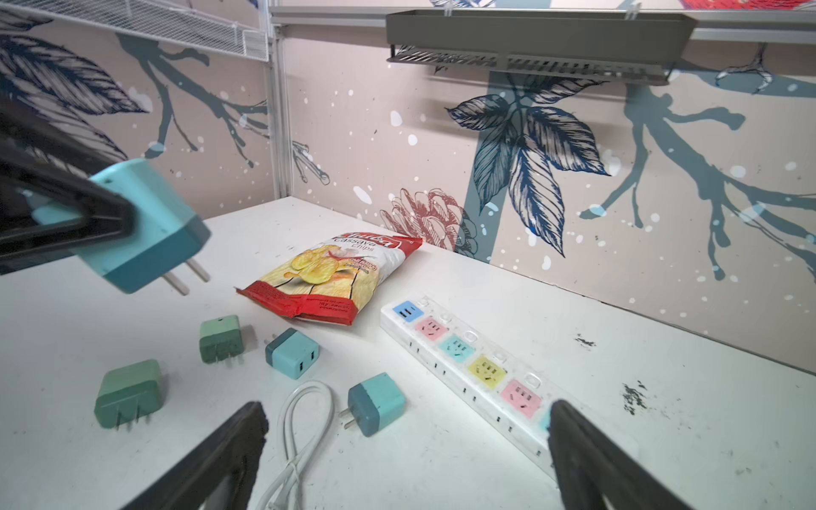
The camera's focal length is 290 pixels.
**A bar sliding in from the left side of the image would reach which one last, the power strip or the blue plug near (x=140, y=257)?**
The power strip.

**If a robot mixed up left and right and fetched what it thought was the left one of the power strip and the teal plug near (x=375, y=397) in this image, which would it bring, the teal plug near (x=375, y=397) or the power strip?**
The power strip.

**Would 'it's to the left of the teal plug near (x=375, y=397)' be a correct hint for locating the blue plug near (x=140, y=257) in this photo?**
Yes.

**Suppose the wrist-camera picture is spun 180 degrees. Of the teal plug near (x=375, y=397) or the blue plug near (x=140, y=257), which ends up closer to the image's top?**
The teal plug.

